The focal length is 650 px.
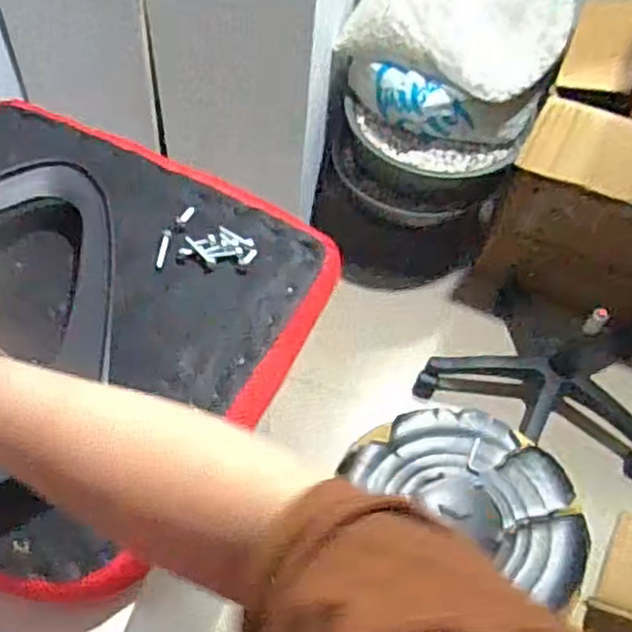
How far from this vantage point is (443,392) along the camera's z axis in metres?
1.51

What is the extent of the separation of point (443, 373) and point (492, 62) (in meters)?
0.58

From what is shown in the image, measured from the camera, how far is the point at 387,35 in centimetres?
135.2

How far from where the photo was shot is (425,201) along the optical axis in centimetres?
148.4

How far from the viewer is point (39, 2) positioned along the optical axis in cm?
126.9

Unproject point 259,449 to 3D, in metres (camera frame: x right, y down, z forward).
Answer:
(-0.028, 0.066, 0.310)

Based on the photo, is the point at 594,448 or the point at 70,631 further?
the point at 594,448

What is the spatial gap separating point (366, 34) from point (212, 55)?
0.935 feet

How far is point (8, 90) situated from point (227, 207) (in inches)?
35.75

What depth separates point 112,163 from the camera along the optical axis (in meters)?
0.72

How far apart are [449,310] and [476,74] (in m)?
0.51

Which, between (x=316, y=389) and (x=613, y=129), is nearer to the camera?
(x=613, y=129)

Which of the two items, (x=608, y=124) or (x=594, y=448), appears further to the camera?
(x=594, y=448)

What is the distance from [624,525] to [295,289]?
566 millimetres

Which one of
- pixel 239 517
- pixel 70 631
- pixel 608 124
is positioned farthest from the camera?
pixel 608 124

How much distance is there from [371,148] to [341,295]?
30.7 centimetres

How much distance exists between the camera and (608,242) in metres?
1.42

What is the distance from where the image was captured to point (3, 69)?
4.418 ft

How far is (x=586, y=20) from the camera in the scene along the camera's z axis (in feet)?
4.49

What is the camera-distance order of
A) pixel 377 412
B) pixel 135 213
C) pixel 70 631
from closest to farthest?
1. pixel 70 631
2. pixel 135 213
3. pixel 377 412

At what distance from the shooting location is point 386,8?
1.35 metres

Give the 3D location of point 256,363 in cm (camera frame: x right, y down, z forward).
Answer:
(-5.8, 4.9, 60.8)

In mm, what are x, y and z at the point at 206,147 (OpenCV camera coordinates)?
(-224, -303, 1354)
